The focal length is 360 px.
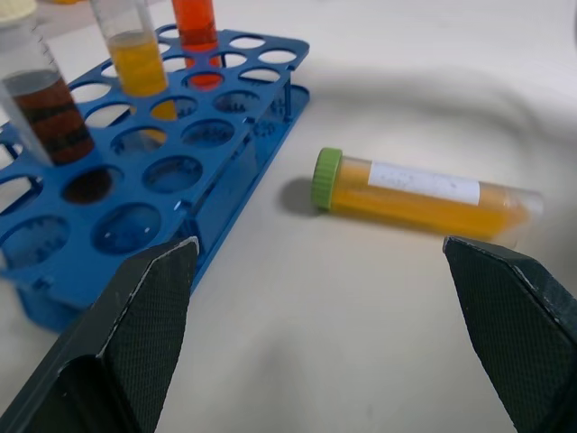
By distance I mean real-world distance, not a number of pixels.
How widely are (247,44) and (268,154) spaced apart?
0.489 ft

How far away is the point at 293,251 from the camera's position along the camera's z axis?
18.8 cm

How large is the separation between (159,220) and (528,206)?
0.186 meters

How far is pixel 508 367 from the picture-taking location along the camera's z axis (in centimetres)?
7.2

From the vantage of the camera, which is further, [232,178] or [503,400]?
[232,178]

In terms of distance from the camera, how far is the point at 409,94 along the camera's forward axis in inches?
11.72

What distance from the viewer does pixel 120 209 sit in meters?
0.162

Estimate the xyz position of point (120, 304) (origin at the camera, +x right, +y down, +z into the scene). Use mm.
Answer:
(-30, 16, 63)

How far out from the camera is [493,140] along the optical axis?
251 mm

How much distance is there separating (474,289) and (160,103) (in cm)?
20.3

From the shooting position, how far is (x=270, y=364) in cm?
14.6

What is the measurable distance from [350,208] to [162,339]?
0.484 ft

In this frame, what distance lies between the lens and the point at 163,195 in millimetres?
163

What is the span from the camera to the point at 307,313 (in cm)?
16.2

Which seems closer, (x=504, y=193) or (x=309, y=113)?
(x=504, y=193)

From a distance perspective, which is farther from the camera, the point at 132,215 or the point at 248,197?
the point at 248,197

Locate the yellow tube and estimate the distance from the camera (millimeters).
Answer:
(424, 193), 190 millimeters

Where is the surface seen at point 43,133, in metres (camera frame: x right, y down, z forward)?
(-0.115, -0.039, 0.165)
